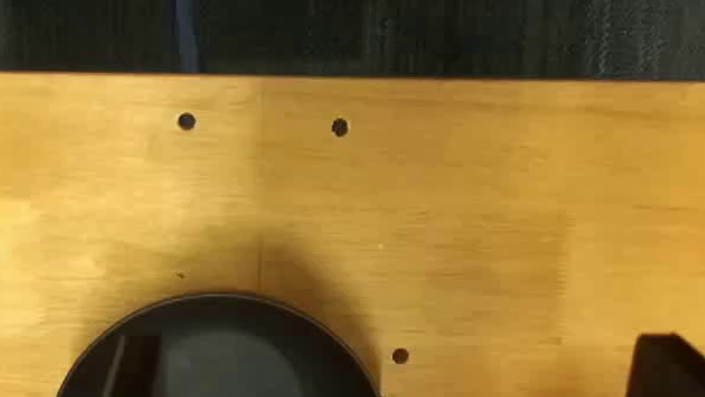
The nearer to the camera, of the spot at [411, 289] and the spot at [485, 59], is the spot at [411, 289].
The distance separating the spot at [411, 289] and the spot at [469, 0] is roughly 2.7 feet.
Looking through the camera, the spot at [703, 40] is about 4.2 feet away.
